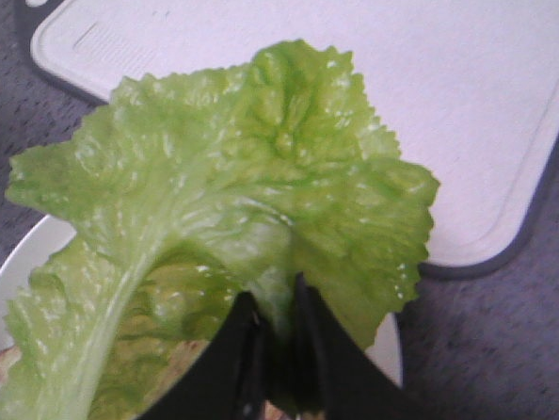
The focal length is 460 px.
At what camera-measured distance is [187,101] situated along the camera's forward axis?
0.148 metres

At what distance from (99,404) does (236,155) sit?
0.078m

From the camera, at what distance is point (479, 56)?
0.894 ft

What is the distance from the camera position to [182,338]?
0.434ft

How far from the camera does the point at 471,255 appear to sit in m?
0.225

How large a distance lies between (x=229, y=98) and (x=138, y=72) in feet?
0.503

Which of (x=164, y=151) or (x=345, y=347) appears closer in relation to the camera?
(x=345, y=347)

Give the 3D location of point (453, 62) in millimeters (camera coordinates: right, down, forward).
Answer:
(101, -86, 271)

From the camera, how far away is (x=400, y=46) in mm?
277

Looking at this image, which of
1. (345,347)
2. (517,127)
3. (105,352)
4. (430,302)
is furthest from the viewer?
(517,127)

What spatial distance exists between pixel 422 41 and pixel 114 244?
0.227 metres

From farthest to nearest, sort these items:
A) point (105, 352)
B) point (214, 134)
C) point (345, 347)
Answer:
point (214, 134) → point (105, 352) → point (345, 347)

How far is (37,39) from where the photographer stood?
28.8 cm

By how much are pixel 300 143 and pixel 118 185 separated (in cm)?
5.6

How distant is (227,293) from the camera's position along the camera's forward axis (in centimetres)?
12.9

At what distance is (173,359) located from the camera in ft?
0.458

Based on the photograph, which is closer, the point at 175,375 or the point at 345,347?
the point at 345,347

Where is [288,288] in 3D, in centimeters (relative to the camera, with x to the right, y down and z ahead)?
(0.2, 1.9, 11.5)

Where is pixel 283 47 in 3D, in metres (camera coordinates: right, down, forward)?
(0.001, -0.053, 0.151)

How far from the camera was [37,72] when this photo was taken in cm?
28.2

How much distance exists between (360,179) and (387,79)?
0.505 ft

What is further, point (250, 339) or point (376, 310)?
point (376, 310)

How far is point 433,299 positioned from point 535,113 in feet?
0.394
